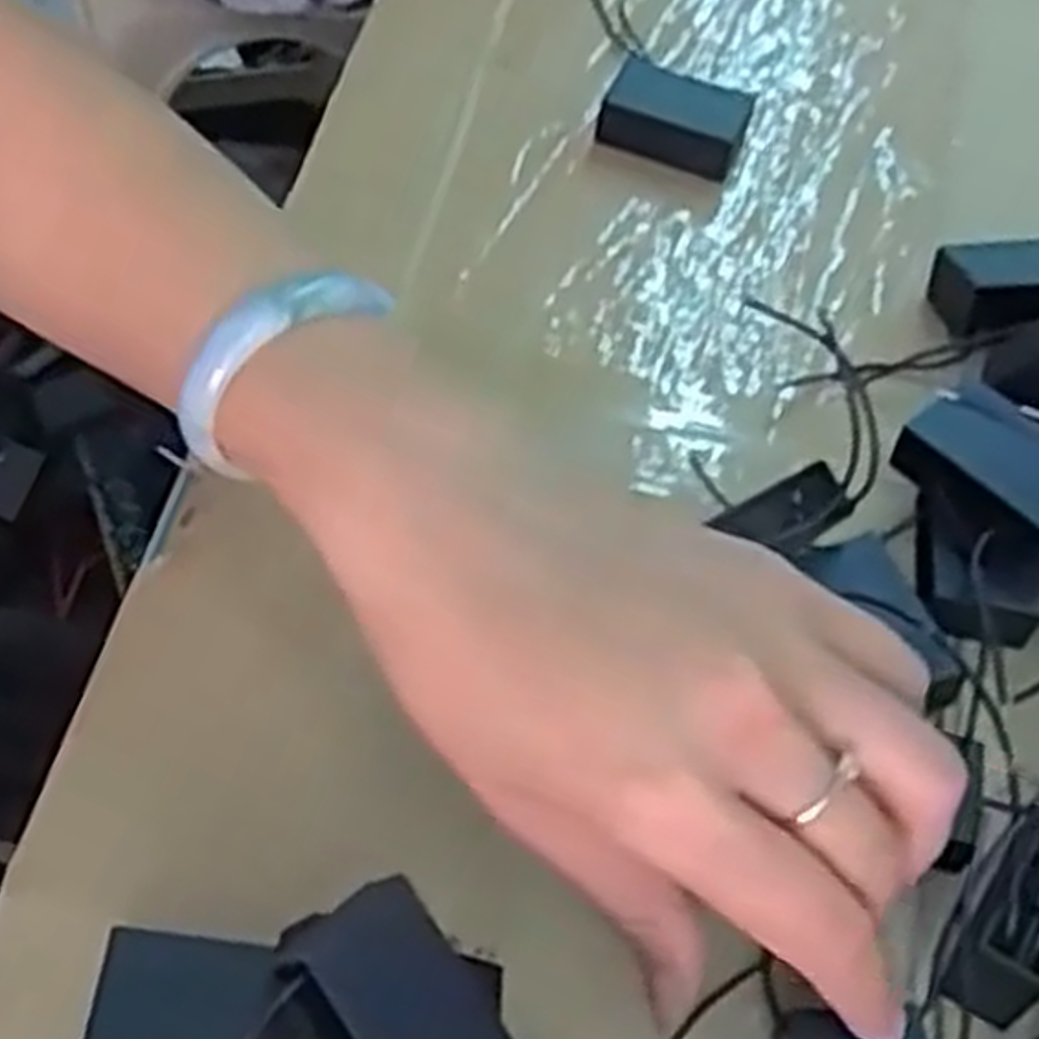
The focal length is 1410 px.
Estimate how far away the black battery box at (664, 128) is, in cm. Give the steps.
Edges: (603, 95), (744, 143)
True size ≈ 5.2 cm
Size in pixels = √((744 − 603)² + (143 − 95)²) = 149 px
Distance from the camera = focal length × true size ÷ size in pixels = 1410 × 5.2 ÷ 149 = 49.2 cm
